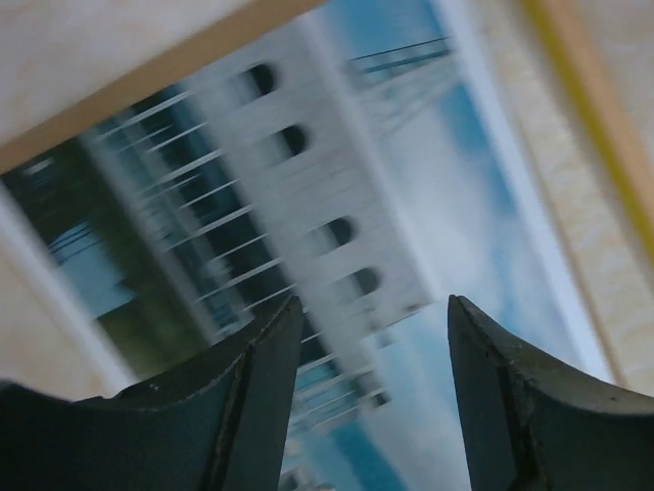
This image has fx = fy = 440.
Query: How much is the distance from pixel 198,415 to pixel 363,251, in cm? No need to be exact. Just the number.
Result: 22
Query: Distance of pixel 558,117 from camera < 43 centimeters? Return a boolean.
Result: True
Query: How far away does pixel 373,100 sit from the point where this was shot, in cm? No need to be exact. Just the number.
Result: 25
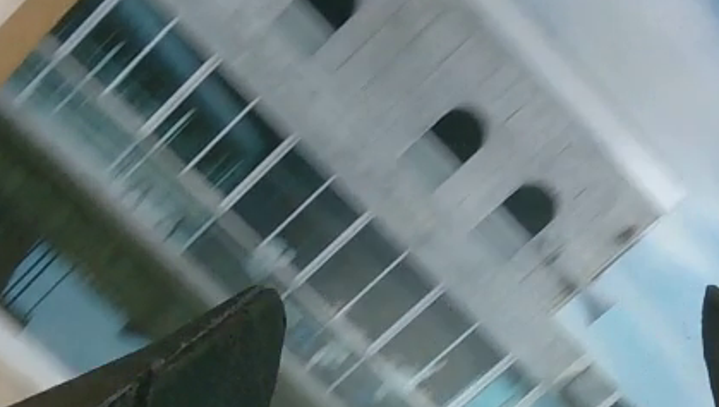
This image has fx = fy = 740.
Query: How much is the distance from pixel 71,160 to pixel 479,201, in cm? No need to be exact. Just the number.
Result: 14
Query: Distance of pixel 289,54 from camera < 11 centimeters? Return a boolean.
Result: False
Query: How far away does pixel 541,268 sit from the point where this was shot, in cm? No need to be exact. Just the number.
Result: 25
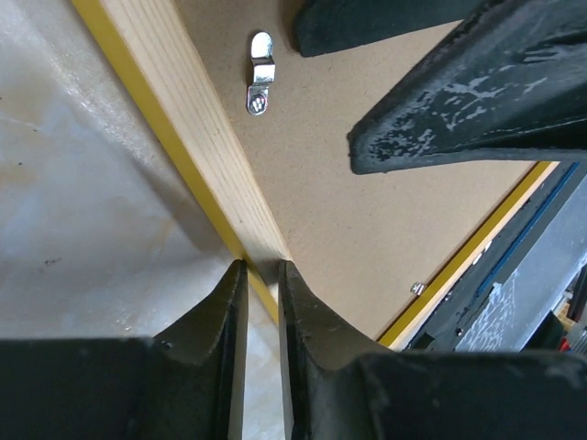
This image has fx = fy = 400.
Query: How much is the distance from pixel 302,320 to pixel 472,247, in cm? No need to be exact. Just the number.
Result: 25
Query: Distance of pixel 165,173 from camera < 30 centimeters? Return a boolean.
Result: True
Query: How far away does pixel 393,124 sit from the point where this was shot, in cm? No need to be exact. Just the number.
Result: 8
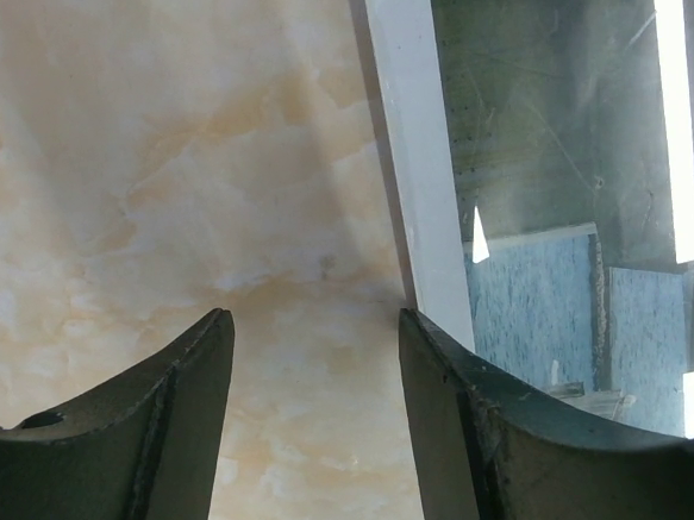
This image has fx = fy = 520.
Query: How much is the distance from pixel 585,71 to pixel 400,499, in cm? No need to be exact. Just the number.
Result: 14
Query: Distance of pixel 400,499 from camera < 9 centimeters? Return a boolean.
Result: False
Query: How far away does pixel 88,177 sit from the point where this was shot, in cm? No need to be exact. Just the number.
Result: 14
